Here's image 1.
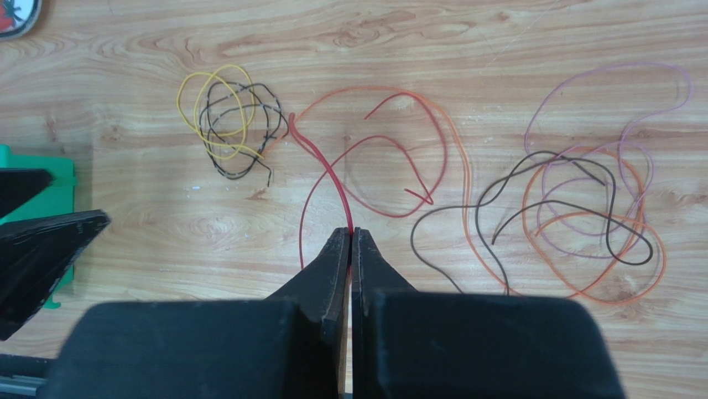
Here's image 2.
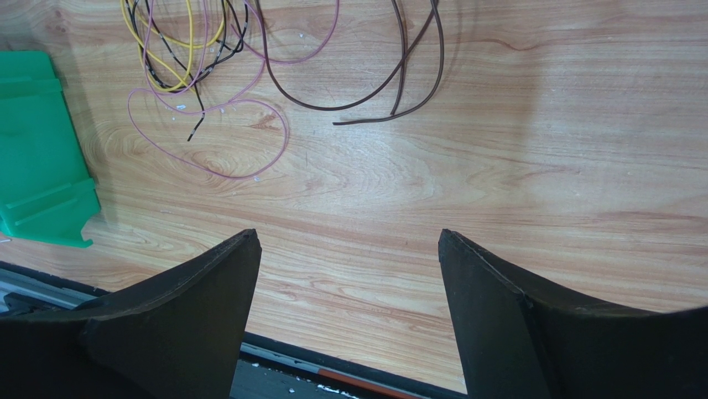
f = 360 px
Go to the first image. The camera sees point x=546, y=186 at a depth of 32cm.
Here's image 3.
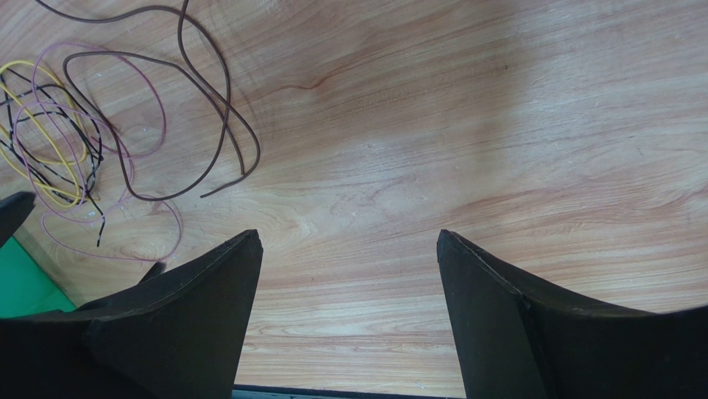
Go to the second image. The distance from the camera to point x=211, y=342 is 10cm.
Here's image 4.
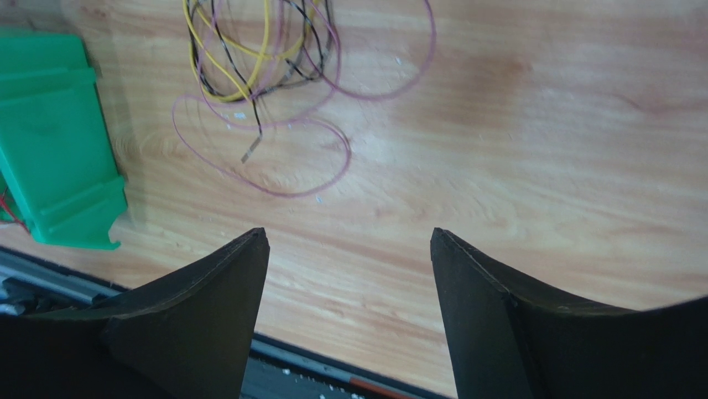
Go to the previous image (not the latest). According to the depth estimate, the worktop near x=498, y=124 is 16cm from the camera.
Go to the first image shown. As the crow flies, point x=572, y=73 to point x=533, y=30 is 5cm.
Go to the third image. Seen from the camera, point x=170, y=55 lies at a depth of 20cm.
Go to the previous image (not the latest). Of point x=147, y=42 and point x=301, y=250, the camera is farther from point x=301, y=250.
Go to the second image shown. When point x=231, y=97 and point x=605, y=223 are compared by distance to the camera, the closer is point x=605, y=223.
